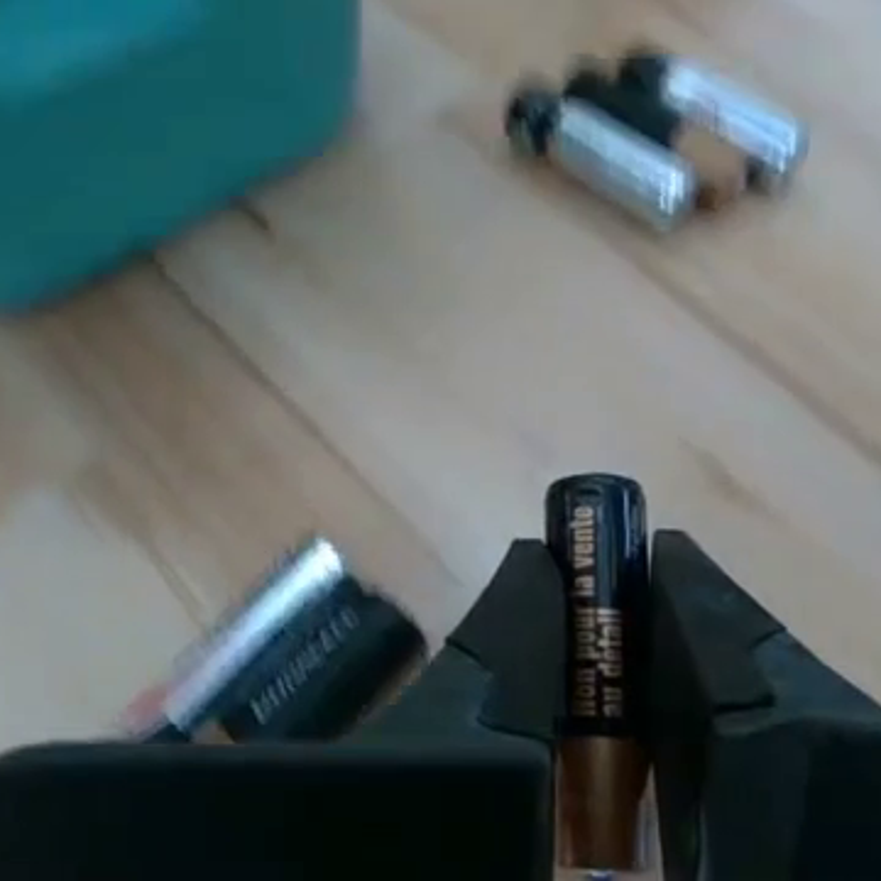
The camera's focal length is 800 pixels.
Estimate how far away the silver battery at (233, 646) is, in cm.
12.1
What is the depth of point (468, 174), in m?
0.191
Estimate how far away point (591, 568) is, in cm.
9.3
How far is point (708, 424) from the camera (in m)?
0.158
